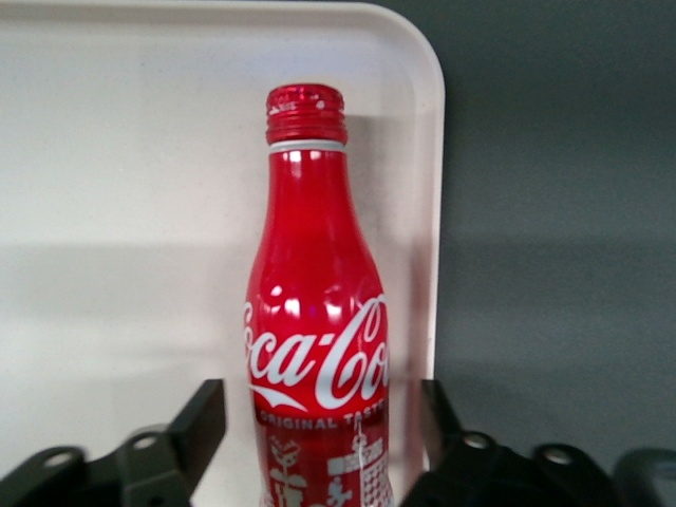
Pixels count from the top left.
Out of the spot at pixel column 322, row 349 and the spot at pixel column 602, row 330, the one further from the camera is the spot at pixel column 602, row 330.
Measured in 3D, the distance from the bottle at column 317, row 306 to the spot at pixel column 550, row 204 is 11.8 cm.
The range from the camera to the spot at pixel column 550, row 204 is 17.7 cm.
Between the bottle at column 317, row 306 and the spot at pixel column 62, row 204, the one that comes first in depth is the bottle at column 317, row 306.
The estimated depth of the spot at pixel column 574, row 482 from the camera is 8.5 cm.
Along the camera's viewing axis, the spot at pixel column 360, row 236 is 14.2 cm out.
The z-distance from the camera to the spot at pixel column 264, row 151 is 17.3 cm.
